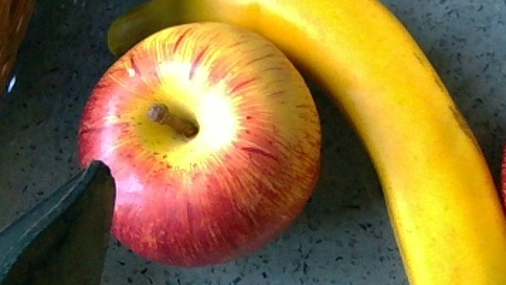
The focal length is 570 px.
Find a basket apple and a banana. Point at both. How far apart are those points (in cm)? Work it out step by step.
Basket apple: at (200, 119), depth ≈ 15.9 cm
Banana: at (330, 26), depth ≈ 18.9 cm
Offset across the image ≈ 4.8 cm
Depth offset = 18.9 − 15.9 = 3.0 cm
Straight-line distance = √(offset across the image² + depth offset²) = √(4.8² + 3.0²) = 5.7 cm
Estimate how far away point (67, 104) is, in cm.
22.8
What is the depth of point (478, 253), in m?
0.168
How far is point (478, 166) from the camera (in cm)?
17.6
